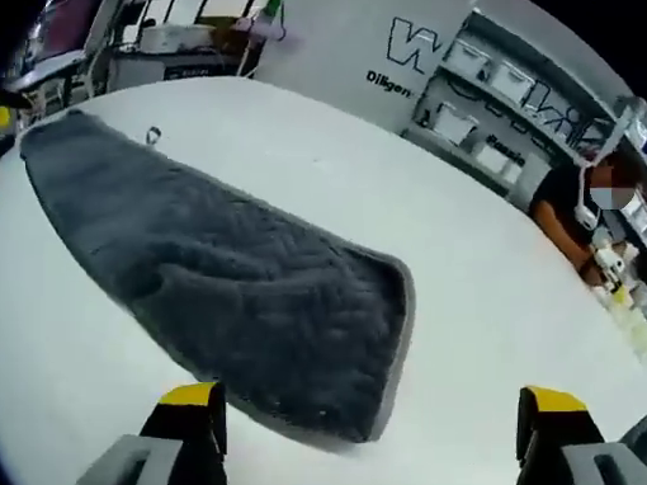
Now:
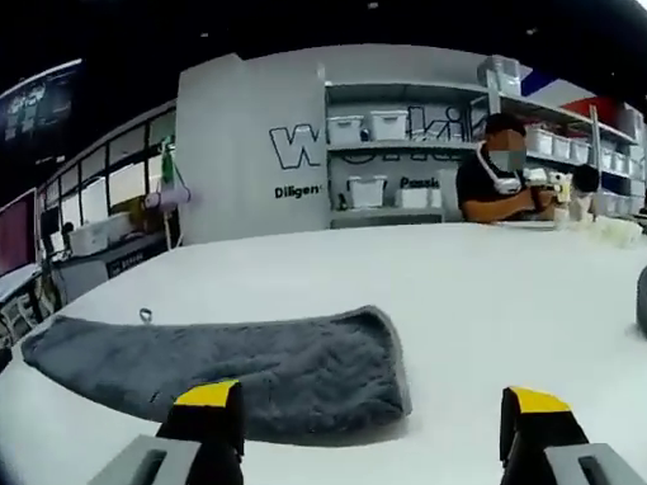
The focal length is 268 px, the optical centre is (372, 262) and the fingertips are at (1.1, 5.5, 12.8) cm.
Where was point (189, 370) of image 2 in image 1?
[157, 227]
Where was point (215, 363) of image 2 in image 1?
[189, 237]
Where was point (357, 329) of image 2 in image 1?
[371, 280]
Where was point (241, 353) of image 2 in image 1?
[223, 233]
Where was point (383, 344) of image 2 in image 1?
[391, 322]
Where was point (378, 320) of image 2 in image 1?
[400, 285]
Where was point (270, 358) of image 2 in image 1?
[251, 261]
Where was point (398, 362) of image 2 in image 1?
[397, 363]
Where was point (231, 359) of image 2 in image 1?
[209, 239]
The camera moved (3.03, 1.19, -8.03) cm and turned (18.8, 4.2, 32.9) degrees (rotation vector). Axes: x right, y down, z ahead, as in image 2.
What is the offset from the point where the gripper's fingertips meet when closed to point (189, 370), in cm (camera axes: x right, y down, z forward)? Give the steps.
Match in image 1: (157, 227)
Lens distortion: noticeable, but triangulation still works here
With the camera's turn undone = (157, 227) rotated by (-18.8, -4.2, -32.9) degrees = (146, 462)
Disparity in y = 462 - 370 = 92 px
Pixels from centre = 462 - 262 = 200 px
Depth = (focal length * move down - pixels from centre * move ahead) / disparity = (268 * 1.19 - 200 * (-8.03)) / 92 = (318.92 - (-1606)) / 92 = 1924.92 / 92 = 20.9 cm
Right of the camera ≈ -18.5 cm
Down from the camera ≈ 10.8 cm
Offset = (right, down, depth) - fingertips = (-18.5, 10.8, 20.9) - (1.1, 5.5, 12.8) = (-19.6, 5.3, 8.1) cm
Would the fingertips close on that exact spot? no
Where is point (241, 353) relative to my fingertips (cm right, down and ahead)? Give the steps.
Match in image 1: (223, 233)
Lens distortion: too large to triangulate
Depth ≈ 25.9 cm
Right of the camera ≈ -14.5 cm
Down from the camera ≈ 10.1 cm
Offset = (right, down, depth) - fingertips = (-14.5, 10.1, 25.9) - (1.1, 5.5, 12.8) = (-15.6, 4.6, 13.1) cm
Would the fingertips close on that exact spot? no
